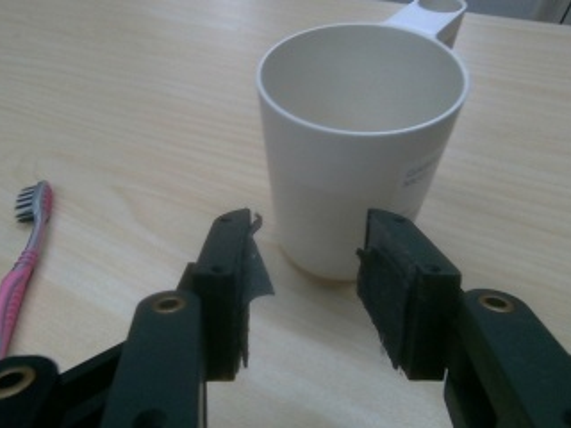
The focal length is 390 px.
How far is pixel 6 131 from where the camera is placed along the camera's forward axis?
0.287 m

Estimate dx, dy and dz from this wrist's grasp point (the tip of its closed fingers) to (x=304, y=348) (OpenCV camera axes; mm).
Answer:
(3, 55, 65)

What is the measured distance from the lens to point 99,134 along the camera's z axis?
27.9cm

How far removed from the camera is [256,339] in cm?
18.1

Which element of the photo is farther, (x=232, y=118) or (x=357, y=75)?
(x=232, y=118)

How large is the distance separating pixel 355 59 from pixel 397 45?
19mm

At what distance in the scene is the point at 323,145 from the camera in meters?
0.130

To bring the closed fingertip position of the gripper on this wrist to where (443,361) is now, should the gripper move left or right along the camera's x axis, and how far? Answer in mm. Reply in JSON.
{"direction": "right", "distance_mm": 26}

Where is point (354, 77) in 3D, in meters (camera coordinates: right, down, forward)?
(0.032, -0.063, 0.181)

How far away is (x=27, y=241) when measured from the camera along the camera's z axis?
22.1 cm

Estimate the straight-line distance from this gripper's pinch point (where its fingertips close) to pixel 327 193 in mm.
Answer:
43

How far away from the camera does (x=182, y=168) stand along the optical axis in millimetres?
254

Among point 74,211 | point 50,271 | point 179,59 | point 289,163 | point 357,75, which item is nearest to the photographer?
point 289,163

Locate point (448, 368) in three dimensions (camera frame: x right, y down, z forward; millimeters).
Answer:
(31, 29, 75)

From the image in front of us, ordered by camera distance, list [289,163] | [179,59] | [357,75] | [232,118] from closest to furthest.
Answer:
[289,163]
[357,75]
[232,118]
[179,59]

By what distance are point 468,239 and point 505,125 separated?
0.108 metres

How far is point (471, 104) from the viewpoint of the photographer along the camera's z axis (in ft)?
0.935

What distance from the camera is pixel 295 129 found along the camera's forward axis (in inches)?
5.12

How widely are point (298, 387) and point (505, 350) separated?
12.5cm

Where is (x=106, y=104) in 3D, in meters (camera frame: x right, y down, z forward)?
(-0.143, -0.088, 0.303)

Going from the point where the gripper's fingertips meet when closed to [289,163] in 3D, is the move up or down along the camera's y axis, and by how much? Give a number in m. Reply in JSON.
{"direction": "up", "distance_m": 0.026}

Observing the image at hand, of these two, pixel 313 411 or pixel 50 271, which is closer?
pixel 313 411

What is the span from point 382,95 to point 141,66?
0.792 ft

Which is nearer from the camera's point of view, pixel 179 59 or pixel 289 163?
pixel 289 163

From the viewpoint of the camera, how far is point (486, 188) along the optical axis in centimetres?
23.4

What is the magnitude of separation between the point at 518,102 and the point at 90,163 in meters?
0.306
